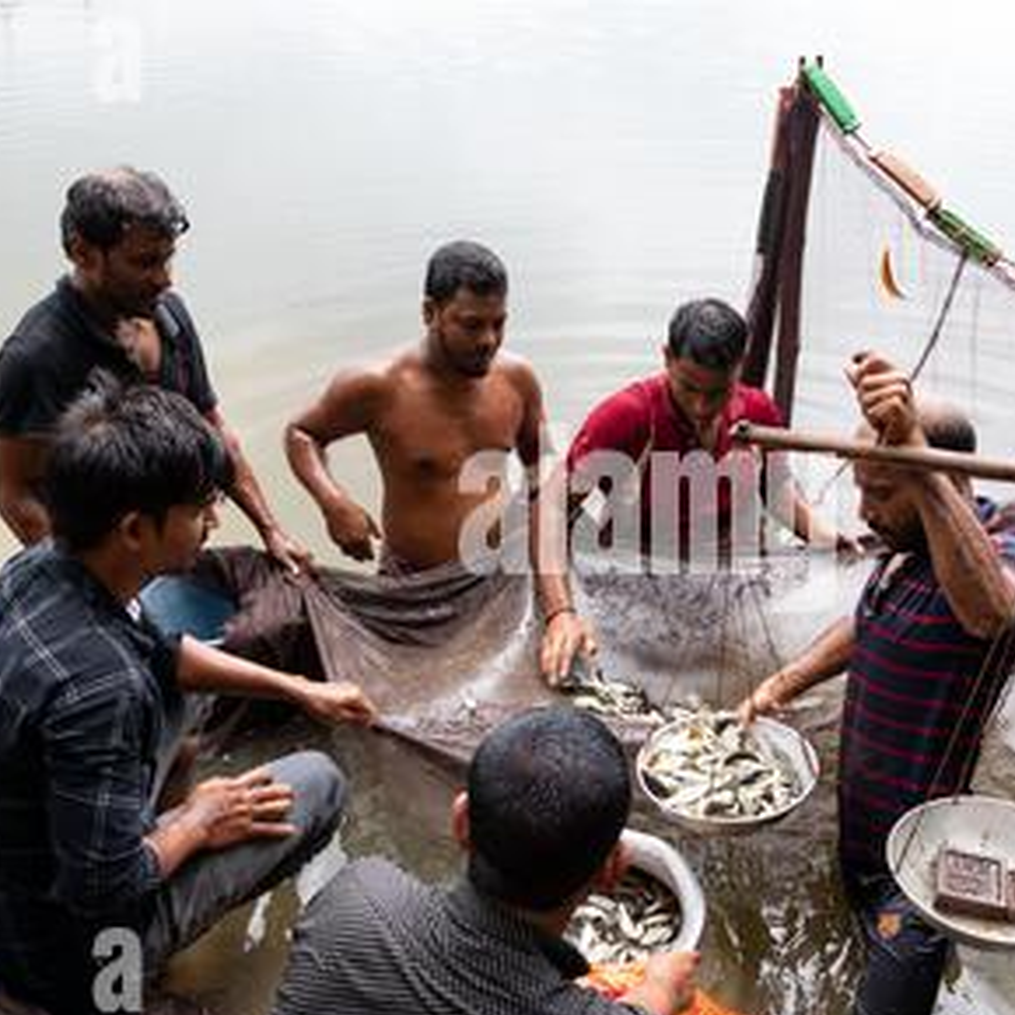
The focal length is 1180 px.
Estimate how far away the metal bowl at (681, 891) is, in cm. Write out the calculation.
Endpoints: (628, 829), (698, 945)
True span ~ 38.6 cm
Apparent span = sqrt((698 - 628)**2 + (945 - 829)**2) = 135 px
Distance = focal length * true span / apparent span = 1180 * 38.6 / 135 = 337.4 cm
